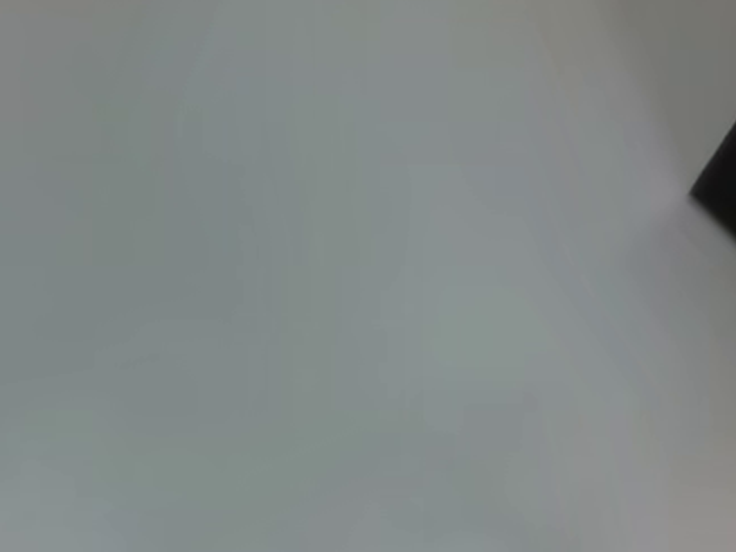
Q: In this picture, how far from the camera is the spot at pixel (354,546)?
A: 11.5 inches
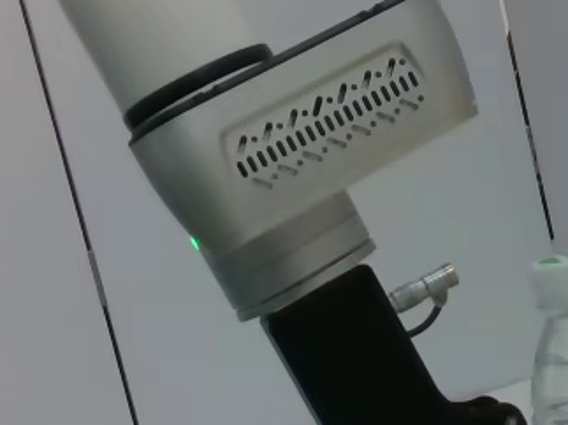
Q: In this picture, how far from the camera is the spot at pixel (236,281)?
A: 15.3 inches
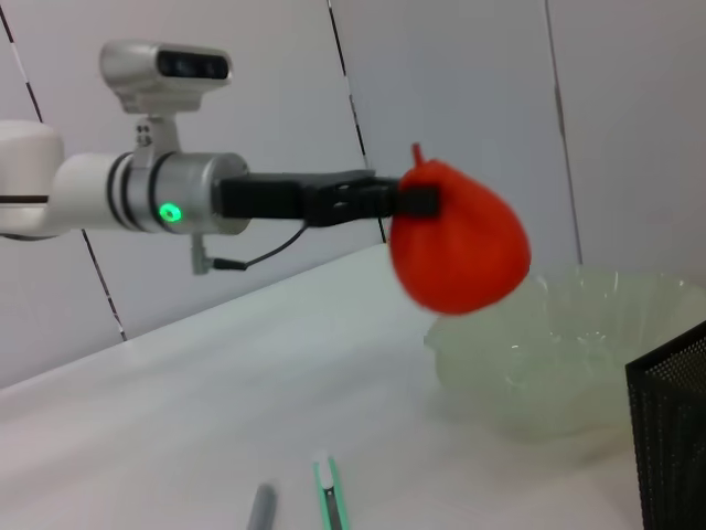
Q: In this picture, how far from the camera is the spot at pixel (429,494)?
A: 17.7 inches
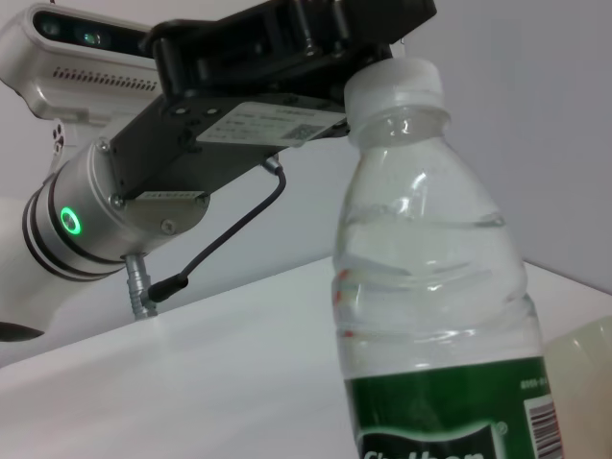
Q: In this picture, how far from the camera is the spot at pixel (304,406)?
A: 19.6 inches
